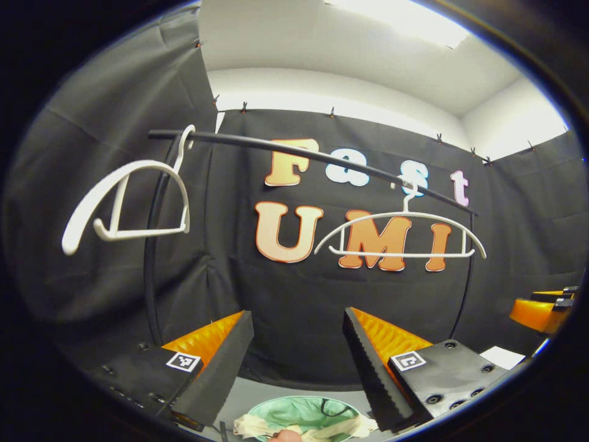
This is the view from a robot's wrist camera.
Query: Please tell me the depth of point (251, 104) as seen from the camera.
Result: around 113.2 cm
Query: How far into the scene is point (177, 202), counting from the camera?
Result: around 71.4 cm
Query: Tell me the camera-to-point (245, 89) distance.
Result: around 133.8 cm
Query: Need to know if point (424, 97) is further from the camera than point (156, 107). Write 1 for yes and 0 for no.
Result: 1
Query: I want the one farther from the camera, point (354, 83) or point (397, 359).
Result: point (354, 83)
